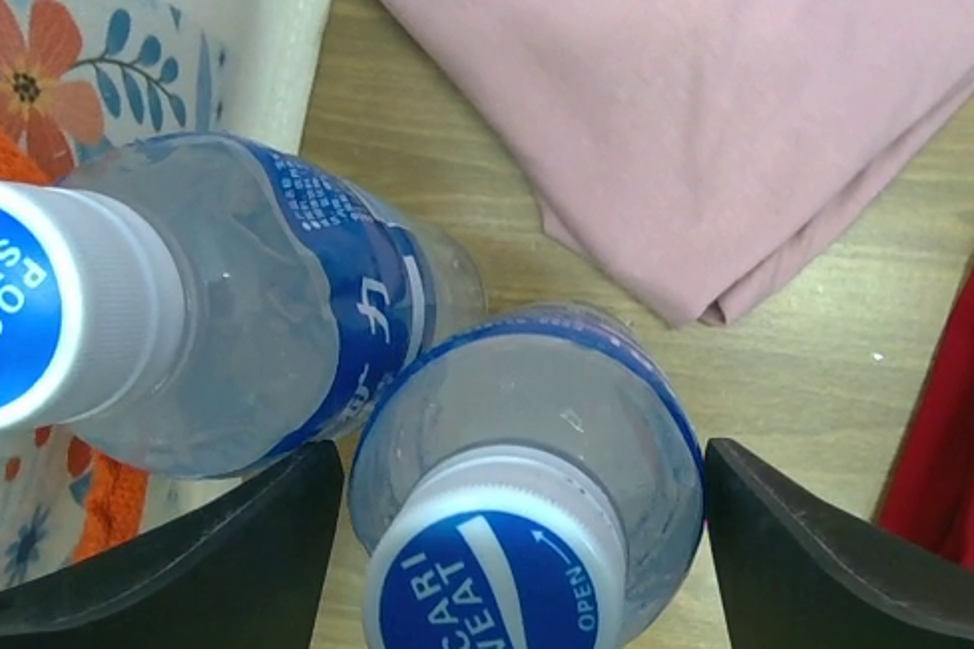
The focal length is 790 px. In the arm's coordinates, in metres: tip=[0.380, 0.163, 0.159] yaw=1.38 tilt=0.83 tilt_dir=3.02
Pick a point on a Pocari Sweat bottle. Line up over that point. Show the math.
Pocari Sweat bottle: pixel (504, 610)
Going straight down, the gripper lands at: (517, 457)
Offset right in the picture ~ 0.006 m
Offset up in the picture ~ -0.006 m
Picture right, in the arm's axes = (cos(yaw), sin(yaw)) = (cos(1.38), sin(1.38)) = (0.190, 0.982)
Picture up, in the arm's axes = (-sin(yaw), cos(yaw)) = (-0.982, 0.190)
Move = offset right * picture right + offset up * picture up = 0.006 * (0.190, 0.982) + (-0.006) * (-0.982, 0.190) = (0.007, 0.005) m
Target = tip + move = (0.380, 0.163) + (0.007, 0.005) = (0.387, 0.168) m
Length of the move = sqrt(0.007**2 + 0.005**2) = 0.009 m
Lined up to begin with (within 0.02 m)? 0.009 < 0.02, so yes
